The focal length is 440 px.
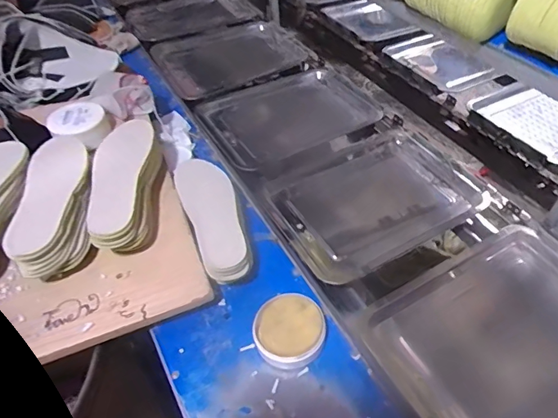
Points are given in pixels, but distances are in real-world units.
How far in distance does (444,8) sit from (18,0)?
4.203ft

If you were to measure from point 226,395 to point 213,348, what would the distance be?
0.246ft

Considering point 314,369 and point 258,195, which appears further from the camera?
point 258,195

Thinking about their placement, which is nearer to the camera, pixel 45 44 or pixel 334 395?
pixel 334 395

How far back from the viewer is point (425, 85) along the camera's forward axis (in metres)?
1.04

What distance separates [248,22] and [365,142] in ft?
2.20

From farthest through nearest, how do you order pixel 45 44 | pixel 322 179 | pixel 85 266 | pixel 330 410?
pixel 45 44
pixel 322 179
pixel 85 266
pixel 330 410

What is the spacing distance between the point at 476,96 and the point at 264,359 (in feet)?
2.66

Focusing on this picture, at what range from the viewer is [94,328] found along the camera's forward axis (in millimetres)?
638

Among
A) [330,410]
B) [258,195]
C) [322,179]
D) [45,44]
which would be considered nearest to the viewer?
[330,410]

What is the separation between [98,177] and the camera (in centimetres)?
76.2

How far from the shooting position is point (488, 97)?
1.02m

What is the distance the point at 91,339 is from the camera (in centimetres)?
63.1

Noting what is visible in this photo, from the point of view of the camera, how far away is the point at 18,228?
2.154 ft

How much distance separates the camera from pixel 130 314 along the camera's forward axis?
2.135ft

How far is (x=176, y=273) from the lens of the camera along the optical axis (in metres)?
0.69

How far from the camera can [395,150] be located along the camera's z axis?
34.85 inches

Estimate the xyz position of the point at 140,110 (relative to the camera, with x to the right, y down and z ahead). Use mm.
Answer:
(-302, -217, 996)

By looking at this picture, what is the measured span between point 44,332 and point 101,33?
42.36 inches

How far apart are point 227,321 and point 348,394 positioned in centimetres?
21.2

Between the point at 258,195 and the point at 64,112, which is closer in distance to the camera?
the point at 258,195

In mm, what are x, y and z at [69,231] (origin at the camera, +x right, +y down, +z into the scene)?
(-305, 33, 668)

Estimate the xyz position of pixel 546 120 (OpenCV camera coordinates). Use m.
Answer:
(0.603, -0.200, 0.967)
